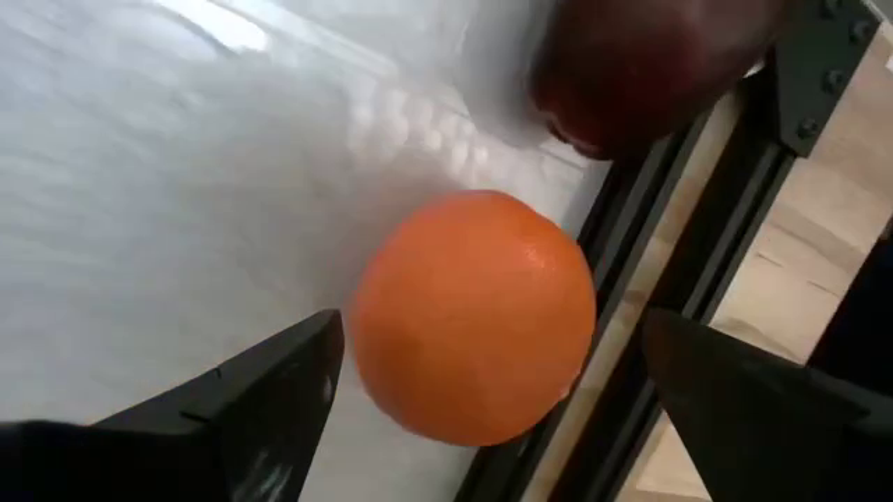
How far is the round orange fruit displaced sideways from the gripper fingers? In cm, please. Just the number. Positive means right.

-0.2

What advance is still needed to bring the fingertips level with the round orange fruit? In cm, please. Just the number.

1.8

